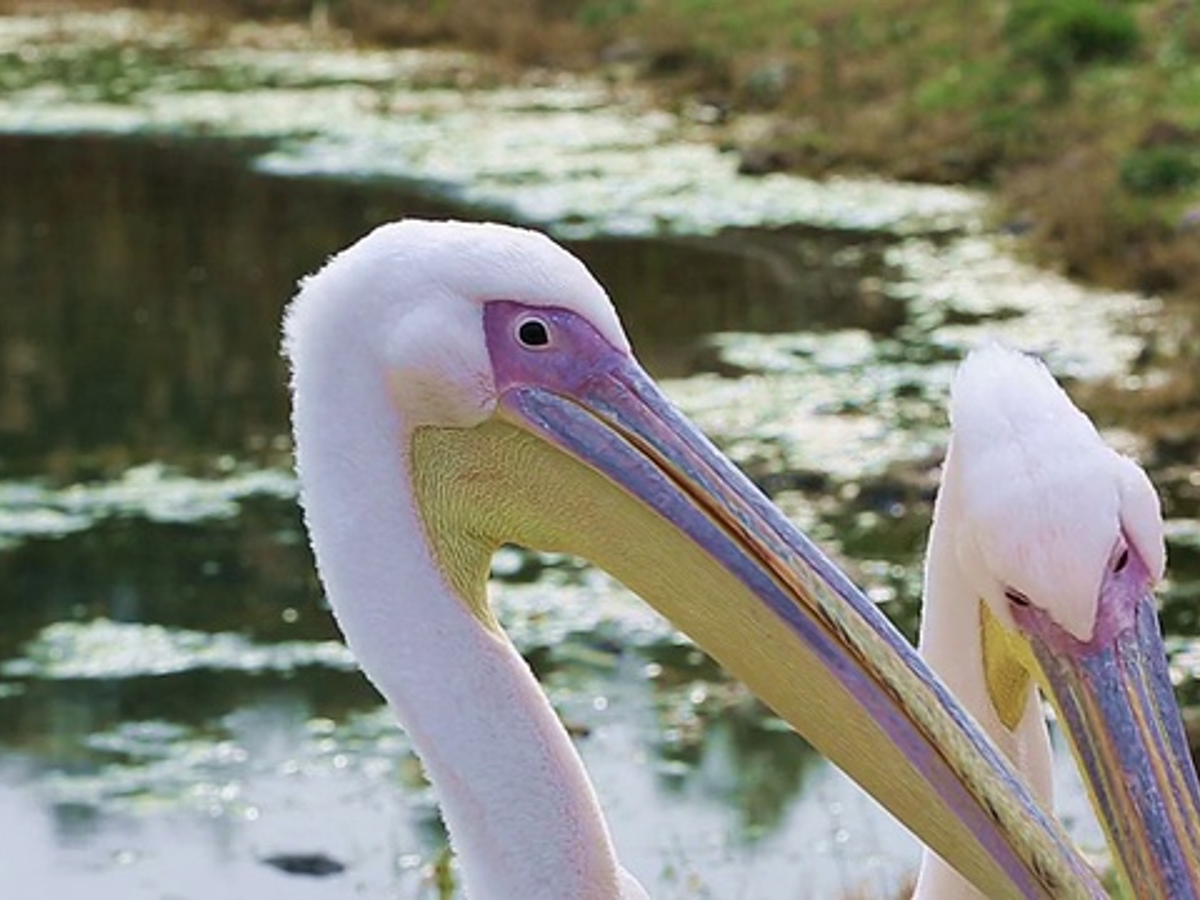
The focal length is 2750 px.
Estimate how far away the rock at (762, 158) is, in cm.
1742.2
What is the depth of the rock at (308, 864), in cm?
761.3
